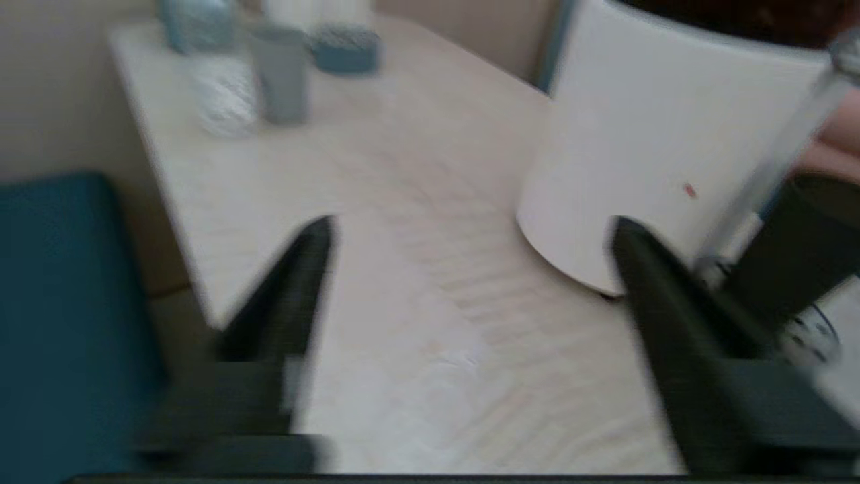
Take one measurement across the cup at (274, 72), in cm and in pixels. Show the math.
Real size ~ 6.6 cm
Endpoints: (257, 74), (306, 70)
Apparent size = sqrt((306 - 257)**2 + (74 - 70)**2) = 49 px
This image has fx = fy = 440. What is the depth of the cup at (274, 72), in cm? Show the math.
Distance = focal length * real size / apparent size = 440 * 6.6 / 49 = 59.3 cm
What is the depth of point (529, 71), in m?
1.66
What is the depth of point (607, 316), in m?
0.43
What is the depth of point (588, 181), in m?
0.39
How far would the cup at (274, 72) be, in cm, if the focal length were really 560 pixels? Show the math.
Distance = focal length * real size / apparent size = 560 * 6.6 / 49 = 75.4 cm
